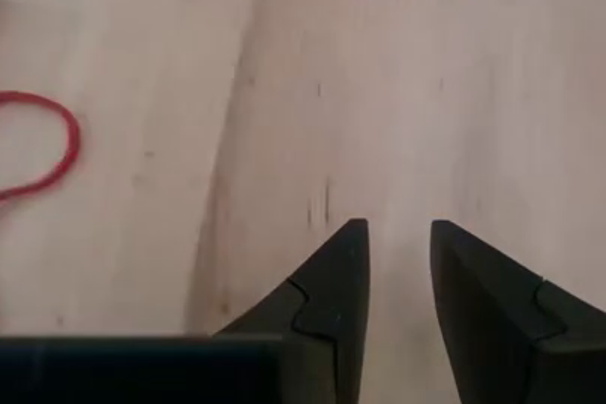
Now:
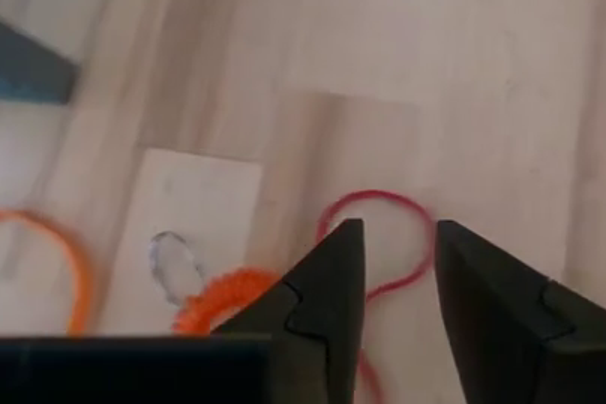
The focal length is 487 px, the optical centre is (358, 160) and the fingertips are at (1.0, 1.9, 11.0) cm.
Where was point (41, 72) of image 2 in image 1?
out of view
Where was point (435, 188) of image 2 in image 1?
[87, 95]
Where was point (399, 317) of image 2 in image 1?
[24, 224]
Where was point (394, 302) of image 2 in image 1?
[19, 210]
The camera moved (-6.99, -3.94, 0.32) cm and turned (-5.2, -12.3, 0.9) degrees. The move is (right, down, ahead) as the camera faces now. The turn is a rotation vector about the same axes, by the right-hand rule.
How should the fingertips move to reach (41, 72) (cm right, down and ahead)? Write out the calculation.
Same point in image 1: out of view, so can't triangulate
Depth by eye ~ 15.0 cm
Right of the camera = (x - centre x) * depth / focal length = (41 - 358) * 15.0 / 487 = -9.8 cm
Down from the camera = (y - centre y) * depth / focal length = (72 - 160) * 15.0 / 487 = -2.7 cm
From the fingertips = (right, down, depth) - fingertips = (-9.8, -2.7, 15.0) - (1.0, 1.9, 11.0) = (-10.8, -4.6, 4.0) cm
Between the fingers? no
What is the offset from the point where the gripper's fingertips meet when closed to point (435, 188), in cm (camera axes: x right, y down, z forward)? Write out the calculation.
Same point in image 1: (87, 95)
Lens distortion: small
Without the rotation = (87, 95) rotated by (5.2, 12.3, -0.9) degrees = (207, 60)
Disparity in x = 207 - 435 = -228 px
Pixels from centre = 207 - 358 = -151 px
Depth = (focal length * move right - pixels from centre * move ahead) / disparity = (487 * (-6.99) - (-151) * 0.32) / (-228) = (-3404.13 - (-48.32)) / (-228) = -3355.81 / (-228) = 14.7 cm
Right of the camera = (x - centre x) * depth / focal length = (435 - 358) * 14.7 / 487 = 2.3 cm
Down from the camera = (y - centre y) * depth / focal length = (188 - 160) * 14.7 / 487 = 0.8 cm
From the fingertips = (right, down, depth) - fingertips = (2.3, 0.8, 14.7) - (1.0, 1.9, 11.0) = (1.3, -1.1, 3.7) cm
Between the fingers? no
